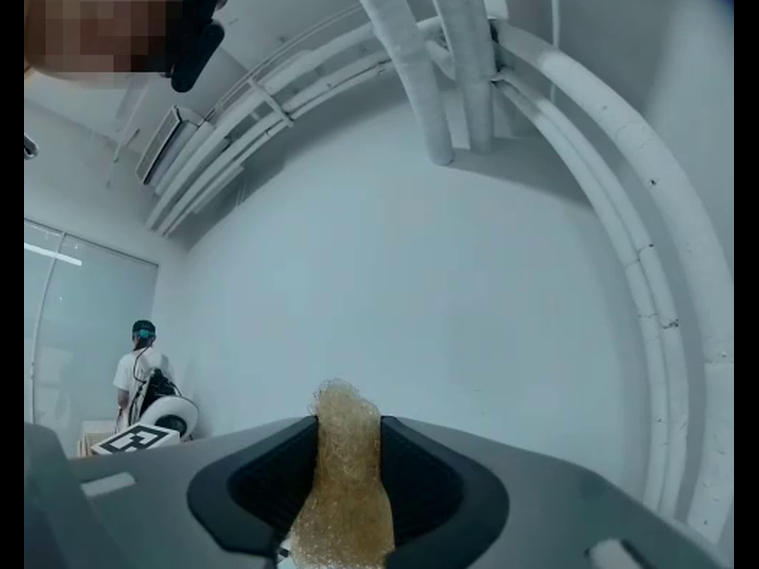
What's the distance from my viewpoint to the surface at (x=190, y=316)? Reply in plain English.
Roughly 1.60 m from the viewpoint.
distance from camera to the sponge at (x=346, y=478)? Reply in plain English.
Its depth is about 0.08 m.
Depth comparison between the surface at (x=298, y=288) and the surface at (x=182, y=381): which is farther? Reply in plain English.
It's the surface at (x=182, y=381).
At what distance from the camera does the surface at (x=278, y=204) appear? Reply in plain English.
That's 1.43 m.
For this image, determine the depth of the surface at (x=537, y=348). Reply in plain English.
Roughly 0.63 m from the viewpoint.
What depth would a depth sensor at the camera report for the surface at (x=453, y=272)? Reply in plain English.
Somewhere near 0.83 m.
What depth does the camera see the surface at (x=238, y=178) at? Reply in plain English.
Roughly 1.88 m.
